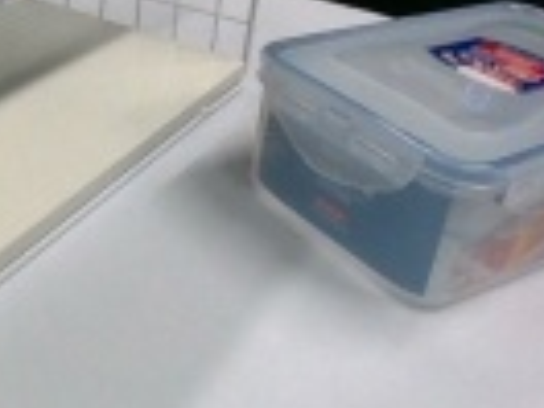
> What distance is there between the container at (480, 129) and the point at (175, 191) in millimetres? Answer in JSON.
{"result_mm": 135}
> What distance is the point at (323, 208) from the camera at in millimetres? Answer in JSON.
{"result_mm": 384}
> How far from the camera would you say the container at (480, 129) is in millimetres? Answer in JSON.
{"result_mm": 354}
> Is it the point at (381, 241) or the point at (179, 397) that's farther from the camera? Answer in JSON.
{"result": "point at (381, 241)"}
> Please tell me the depth of the point at (385, 76) as seen from the camera. Give it in millimetres. Answer in JSON.
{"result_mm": 383}
